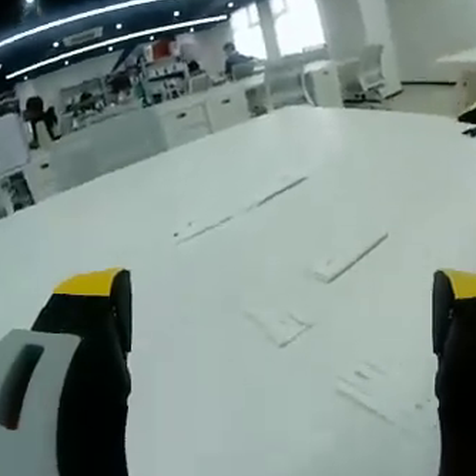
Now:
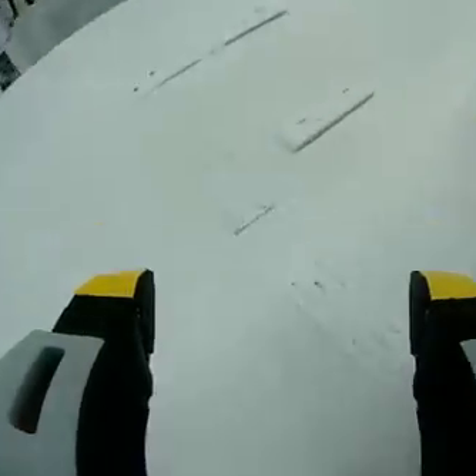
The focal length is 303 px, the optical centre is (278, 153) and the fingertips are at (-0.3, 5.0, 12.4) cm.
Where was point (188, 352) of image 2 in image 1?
[237, 440]
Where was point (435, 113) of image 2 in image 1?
[442, 239]
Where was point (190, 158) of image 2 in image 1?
[231, 292]
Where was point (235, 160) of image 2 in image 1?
[274, 292]
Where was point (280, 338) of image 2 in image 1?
[326, 420]
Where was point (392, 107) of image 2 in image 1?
[408, 240]
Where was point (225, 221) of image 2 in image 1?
[268, 337]
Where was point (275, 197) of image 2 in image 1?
[313, 317]
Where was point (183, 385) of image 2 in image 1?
[229, 464]
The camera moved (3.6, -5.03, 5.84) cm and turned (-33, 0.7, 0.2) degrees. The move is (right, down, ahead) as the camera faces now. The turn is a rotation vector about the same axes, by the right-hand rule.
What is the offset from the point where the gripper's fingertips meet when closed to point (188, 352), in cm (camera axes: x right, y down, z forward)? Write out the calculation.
Match in image 1: (237, 440)
Lens distortion: too large to triangulate
Depth ~ 19.4 cm
Right of the camera ~ -7.1 cm
Down from the camera ~ 15.8 cm
From the fingertips = (right, down, depth) - fingertips = (-7.1, 15.8, 19.4) - (-0.3, 5.0, 12.4) = (-6.8, 10.8, 7.0) cm
Between the fingers? no
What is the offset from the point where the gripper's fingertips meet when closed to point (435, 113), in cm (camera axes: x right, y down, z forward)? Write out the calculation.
Match in image 1: (442, 239)
Lens distortion: too large to triangulate
Depth ~ 29.6 cm
Right of the camera ~ 17.0 cm
Down from the camera ~ -4.4 cm
From the fingertips = (right, down, depth) - fingertips = (17.0, -4.4, 29.6) - (-0.3, 5.0, 12.4) = (17.3, -9.4, 17.2) cm
Between the fingers? no
